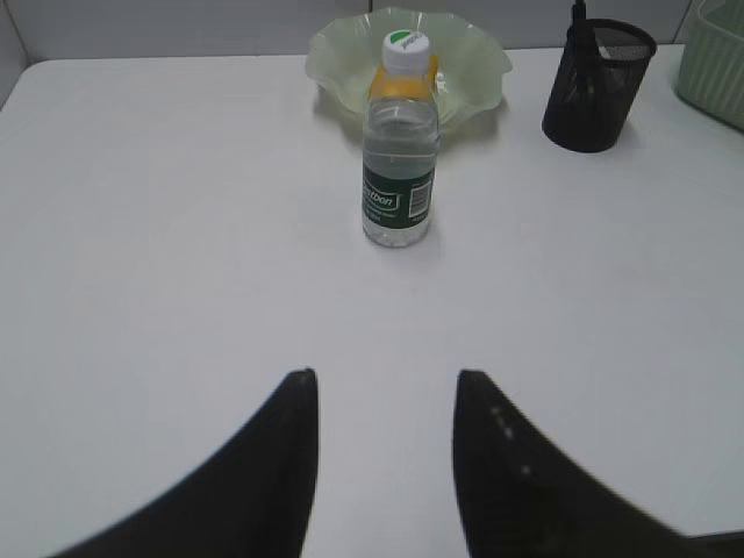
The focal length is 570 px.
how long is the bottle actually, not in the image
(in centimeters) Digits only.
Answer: 17.2
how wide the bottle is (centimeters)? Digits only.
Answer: 5.6
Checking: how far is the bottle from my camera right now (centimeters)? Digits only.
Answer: 40.3
